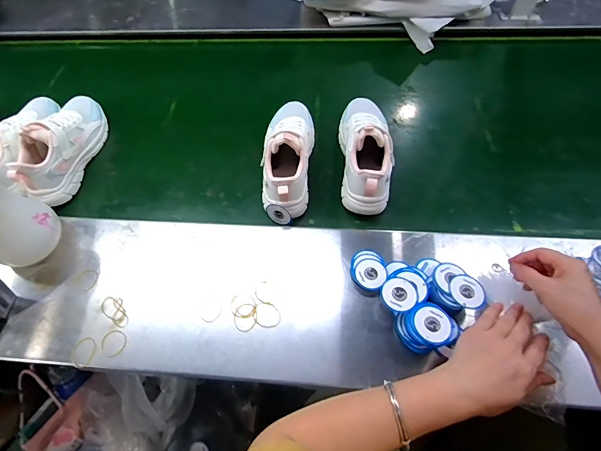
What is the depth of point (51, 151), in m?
0.649
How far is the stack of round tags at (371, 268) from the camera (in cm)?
53.0
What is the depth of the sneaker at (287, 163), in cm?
64.4
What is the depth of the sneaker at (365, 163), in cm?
63.7
